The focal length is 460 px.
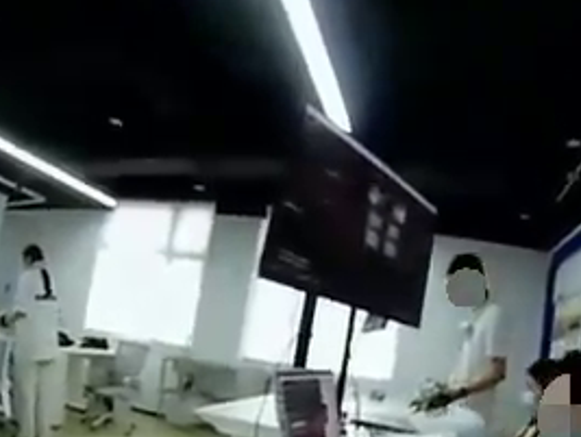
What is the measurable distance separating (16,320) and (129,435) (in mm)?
1677

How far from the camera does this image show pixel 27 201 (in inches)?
243.19

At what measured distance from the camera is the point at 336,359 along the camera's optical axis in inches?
179.54

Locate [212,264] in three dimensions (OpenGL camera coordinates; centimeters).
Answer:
(-91.4, -50.5, -532.2)

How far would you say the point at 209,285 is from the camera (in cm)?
521.5

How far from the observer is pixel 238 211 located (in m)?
5.516

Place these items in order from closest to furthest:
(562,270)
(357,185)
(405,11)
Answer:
(357,185) < (405,11) < (562,270)

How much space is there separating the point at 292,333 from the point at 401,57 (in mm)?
3188

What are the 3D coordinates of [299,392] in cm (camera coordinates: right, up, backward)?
(1.3, -37.5, -95.5)

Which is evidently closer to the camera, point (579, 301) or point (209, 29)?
point (209, 29)

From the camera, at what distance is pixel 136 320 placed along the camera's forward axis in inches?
204.66

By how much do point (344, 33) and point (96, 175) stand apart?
3.693 m

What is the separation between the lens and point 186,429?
14.922ft

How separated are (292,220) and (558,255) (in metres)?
4.109

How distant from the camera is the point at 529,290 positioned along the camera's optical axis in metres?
4.257

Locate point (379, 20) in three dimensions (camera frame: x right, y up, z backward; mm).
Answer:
(436, 1114, -2361)

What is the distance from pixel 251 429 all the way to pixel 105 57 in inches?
108.90

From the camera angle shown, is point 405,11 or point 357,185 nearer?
point 357,185

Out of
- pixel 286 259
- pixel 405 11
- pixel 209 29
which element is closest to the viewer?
pixel 286 259

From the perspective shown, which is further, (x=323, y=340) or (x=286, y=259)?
(x=323, y=340)

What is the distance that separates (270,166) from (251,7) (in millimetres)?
2155

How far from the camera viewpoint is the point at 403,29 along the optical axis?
2382mm

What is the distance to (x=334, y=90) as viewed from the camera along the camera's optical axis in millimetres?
2537
